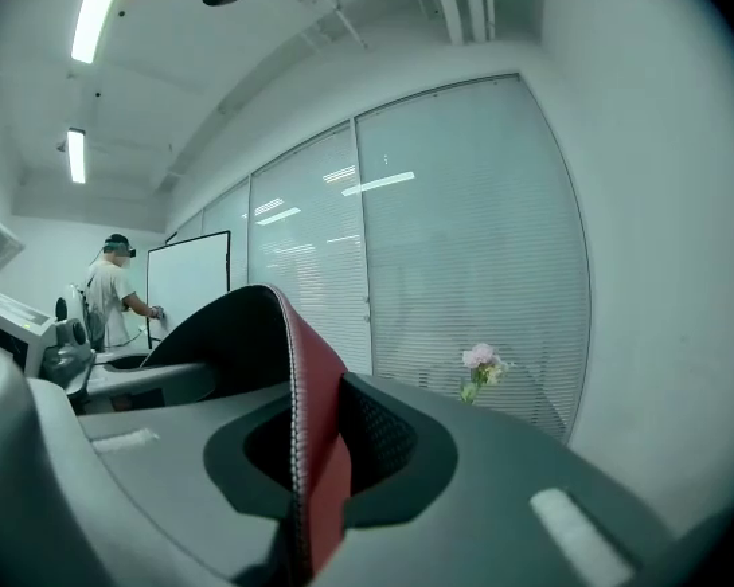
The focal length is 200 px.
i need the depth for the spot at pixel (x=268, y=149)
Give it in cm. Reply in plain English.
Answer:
I'd say 140.8 centimetres.
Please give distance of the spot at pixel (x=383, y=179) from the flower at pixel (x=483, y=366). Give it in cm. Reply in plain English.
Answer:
Around 99.7 centimetres.
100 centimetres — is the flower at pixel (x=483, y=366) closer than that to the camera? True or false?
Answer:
true
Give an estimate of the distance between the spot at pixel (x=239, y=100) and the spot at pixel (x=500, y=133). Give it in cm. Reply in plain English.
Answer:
The distance is about 264.9 centimetres.
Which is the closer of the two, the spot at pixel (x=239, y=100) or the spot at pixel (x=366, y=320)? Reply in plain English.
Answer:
The closer one is the spot at pixel (x=366, y=320).
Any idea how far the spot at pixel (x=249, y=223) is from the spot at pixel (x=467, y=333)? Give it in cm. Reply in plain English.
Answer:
Around 181.1 centimetres, point to point.
